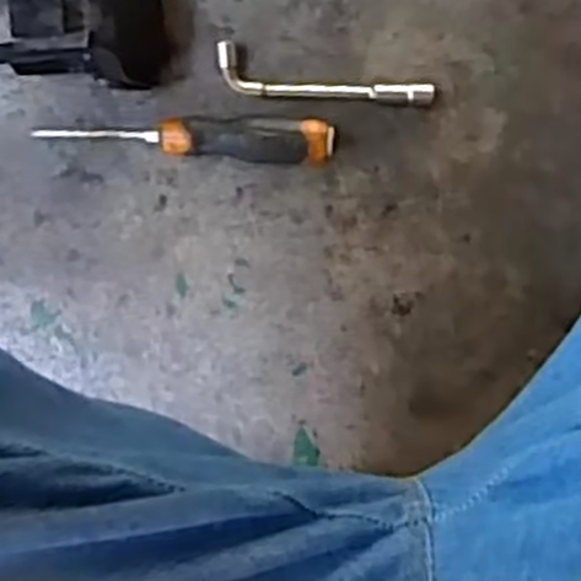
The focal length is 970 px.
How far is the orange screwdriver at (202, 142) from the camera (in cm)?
64.2
